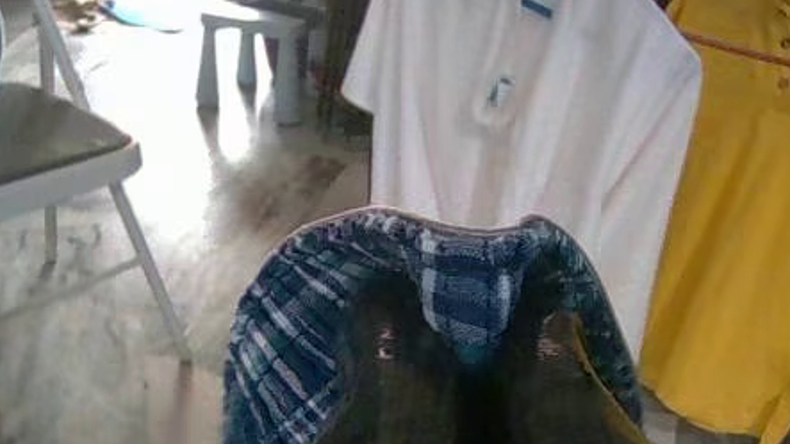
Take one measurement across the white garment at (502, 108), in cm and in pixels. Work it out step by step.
Real size ≈ 41.5 cm
Endpoints: (348, 72), (683, 151)
Size in pixels = √((683 - 348)² + (151 - 72)²) = 344 px
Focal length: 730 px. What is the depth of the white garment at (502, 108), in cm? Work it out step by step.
Depth = focal length · real size / size in pixels = 730 · 41.5 / 344 = 88.1 cm
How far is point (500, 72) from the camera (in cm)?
81.8
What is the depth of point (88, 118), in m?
0.99
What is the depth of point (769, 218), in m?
0.94
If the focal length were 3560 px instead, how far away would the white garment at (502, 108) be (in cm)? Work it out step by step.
Depth = focal length · real size / size in pixels = 3560 · 41.5 / 344 = 429.5 cm
